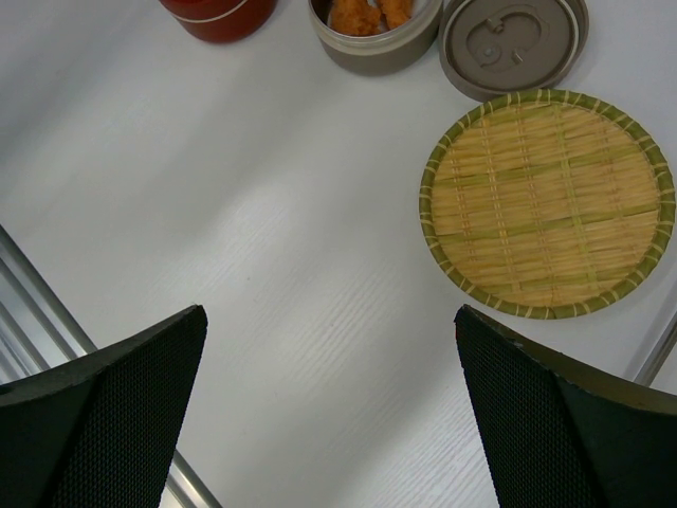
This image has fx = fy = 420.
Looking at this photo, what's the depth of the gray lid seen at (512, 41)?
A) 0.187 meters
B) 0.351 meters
B
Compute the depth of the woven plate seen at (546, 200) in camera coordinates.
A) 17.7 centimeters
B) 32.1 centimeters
B
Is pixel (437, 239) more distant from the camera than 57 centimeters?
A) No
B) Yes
A
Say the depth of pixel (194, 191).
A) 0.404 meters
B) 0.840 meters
A
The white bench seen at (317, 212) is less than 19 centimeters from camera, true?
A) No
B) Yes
A
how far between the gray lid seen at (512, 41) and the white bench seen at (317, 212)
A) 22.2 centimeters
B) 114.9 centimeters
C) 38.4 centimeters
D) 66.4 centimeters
A
